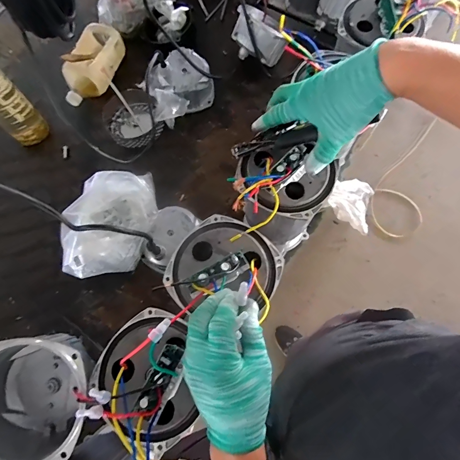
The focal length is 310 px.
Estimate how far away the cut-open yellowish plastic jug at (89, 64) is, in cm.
75.6
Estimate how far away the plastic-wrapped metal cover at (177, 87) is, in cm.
72.8
